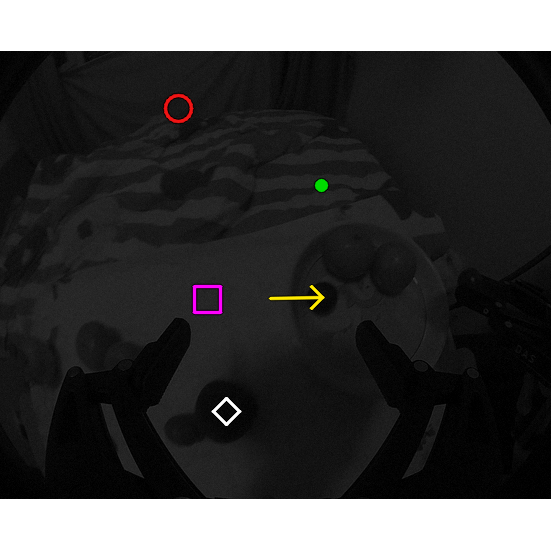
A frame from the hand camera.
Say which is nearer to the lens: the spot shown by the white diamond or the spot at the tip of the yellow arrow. the spot shown by the white diamond
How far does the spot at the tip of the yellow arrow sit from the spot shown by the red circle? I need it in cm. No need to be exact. 139 centimeters
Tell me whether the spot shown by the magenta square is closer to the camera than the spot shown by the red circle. yes
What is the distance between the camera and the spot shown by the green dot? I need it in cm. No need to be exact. 58 centimeters
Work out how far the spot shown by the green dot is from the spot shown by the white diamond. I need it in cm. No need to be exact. 59 centimeters
